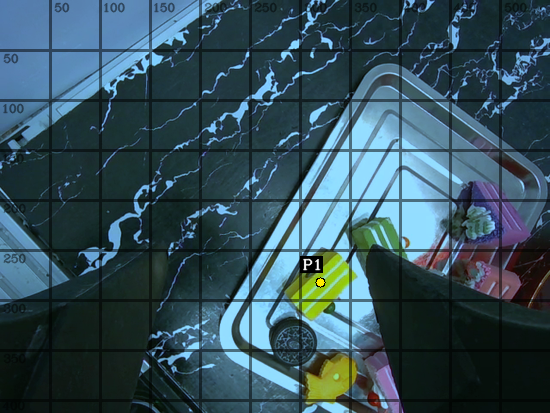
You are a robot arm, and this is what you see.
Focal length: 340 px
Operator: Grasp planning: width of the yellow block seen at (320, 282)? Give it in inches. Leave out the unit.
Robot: 1.8
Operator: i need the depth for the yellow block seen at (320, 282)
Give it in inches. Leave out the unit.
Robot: 12.6
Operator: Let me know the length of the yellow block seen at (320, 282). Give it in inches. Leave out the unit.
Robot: 2.6
